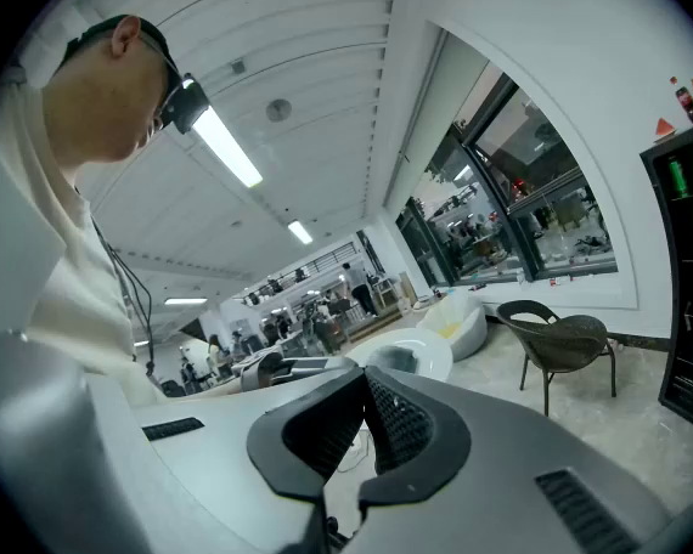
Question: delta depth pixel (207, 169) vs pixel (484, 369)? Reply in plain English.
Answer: Pixel (207, 169) is farther from the camera than pixel (484, 369) by 1.4 ft.

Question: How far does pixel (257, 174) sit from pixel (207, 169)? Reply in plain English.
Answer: The distance of pixel (207, 169) from pixel (257, 174) is about 2.1 ft.

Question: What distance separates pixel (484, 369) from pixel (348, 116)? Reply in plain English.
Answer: The distance of pixel (484, 369) from pixel (348, 116) is about 9.4 ft.

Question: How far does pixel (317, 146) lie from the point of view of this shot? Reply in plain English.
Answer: Pixel (317, 146) has a depth from the camera of 6.6 ft.

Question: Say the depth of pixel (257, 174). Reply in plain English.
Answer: The depth of pixel (257, 174) is 5.2 ft.

